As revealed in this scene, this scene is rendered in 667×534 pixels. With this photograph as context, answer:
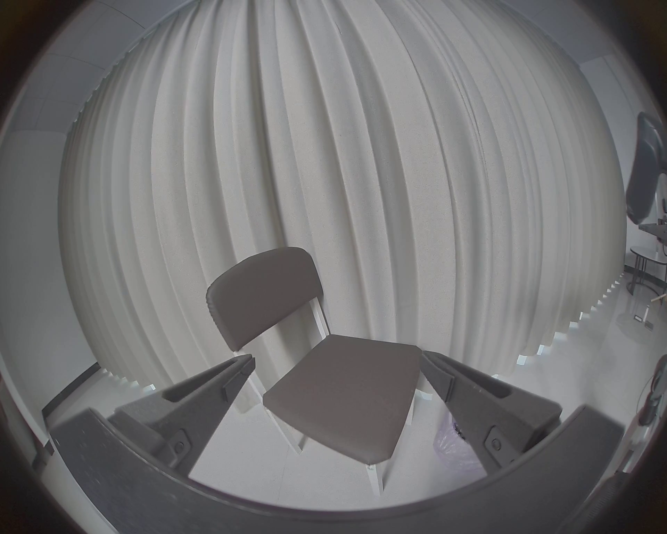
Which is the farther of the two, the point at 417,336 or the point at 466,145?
the point at 417,336

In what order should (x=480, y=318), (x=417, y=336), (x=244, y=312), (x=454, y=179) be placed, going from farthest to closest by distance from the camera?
1. (x=417, y=336)
2. (x=480, y=318)
3. (x=454, y=179)
4. (x=244, y=312)

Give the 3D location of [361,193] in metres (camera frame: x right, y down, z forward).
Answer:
(0.094, -0.231, 0.539)

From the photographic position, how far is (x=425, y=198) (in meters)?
0.529

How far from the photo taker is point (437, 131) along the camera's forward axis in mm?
430

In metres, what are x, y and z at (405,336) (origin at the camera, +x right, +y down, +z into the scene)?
(0.276, 0.261, 0.627)

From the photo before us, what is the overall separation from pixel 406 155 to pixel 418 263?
37.7 cm

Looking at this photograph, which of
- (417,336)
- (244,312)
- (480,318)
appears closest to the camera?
(244,312)

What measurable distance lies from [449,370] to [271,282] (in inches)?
19.51

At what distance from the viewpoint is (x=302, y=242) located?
2.102ft

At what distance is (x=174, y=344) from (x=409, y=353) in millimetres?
1025

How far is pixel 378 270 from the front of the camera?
58.6 cm

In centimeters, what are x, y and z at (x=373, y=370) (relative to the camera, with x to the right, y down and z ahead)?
(11.3, 28.3, 44.7)

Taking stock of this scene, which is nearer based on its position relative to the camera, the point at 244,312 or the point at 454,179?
the point at 244,312

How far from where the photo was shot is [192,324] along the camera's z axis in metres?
0.637

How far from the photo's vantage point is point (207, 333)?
2.174 ft

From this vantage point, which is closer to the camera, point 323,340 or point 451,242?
point 451,242

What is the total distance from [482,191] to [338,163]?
48.5 centimetres

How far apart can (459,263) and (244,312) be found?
2.409 ft

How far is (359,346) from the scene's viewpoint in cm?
56.7

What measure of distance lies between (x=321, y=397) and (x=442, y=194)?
2.225 ft

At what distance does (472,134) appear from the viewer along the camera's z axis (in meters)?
0.403

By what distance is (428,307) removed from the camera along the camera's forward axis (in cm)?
63.2
